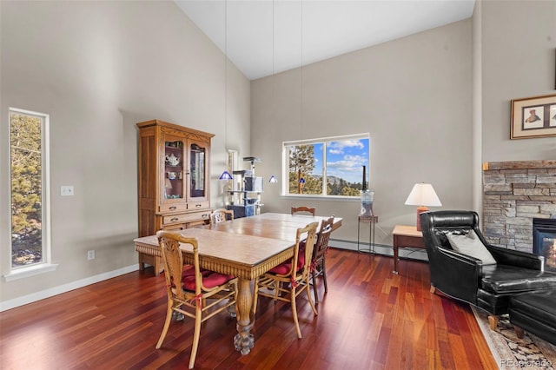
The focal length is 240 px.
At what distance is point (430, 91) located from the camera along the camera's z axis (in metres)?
3.90

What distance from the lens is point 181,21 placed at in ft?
13.7

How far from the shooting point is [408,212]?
13.4ft

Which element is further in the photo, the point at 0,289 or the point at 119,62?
the point at 119,62

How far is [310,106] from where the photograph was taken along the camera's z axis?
5008 mm

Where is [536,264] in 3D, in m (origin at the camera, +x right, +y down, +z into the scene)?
(2.54, 0.78, 2.39)

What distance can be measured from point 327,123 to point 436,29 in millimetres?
2200

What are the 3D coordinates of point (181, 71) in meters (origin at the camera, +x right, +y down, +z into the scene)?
(-1.67, -1.95, 4.20)

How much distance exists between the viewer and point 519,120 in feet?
9.54

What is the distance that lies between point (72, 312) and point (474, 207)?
515cm

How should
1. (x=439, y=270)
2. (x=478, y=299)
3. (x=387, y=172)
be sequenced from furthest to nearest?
1. (x=387, y=172)
2. (x=439, y=270)
3. (x=478, y=299)

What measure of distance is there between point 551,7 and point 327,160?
3385 millimetres

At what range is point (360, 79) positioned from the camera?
4465 mm

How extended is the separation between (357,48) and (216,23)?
2.57 m

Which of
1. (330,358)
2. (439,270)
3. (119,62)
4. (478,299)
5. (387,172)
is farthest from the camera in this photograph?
(387,172)

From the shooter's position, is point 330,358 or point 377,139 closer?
point 330,358

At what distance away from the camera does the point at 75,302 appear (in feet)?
8.54

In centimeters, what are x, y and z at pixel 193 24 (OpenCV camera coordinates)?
(-152, -288, 439)

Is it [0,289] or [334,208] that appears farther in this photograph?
[334,208]

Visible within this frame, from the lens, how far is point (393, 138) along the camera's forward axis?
4.19 metres

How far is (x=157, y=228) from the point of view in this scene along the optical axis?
3.39 meters

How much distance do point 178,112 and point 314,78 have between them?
2.73 metres

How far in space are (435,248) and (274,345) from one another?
2.05 metres
